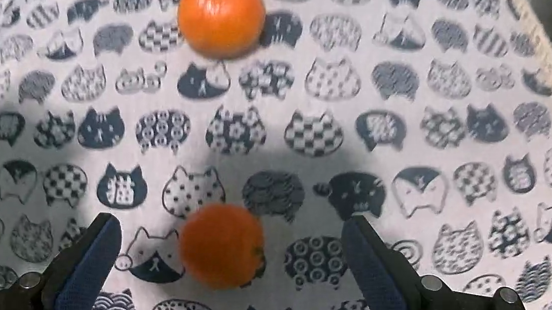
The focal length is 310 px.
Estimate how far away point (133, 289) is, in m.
0.172
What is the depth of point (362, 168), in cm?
19.2
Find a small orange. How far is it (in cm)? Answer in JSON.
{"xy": [222, 11], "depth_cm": 19.3}
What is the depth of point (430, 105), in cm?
20.0
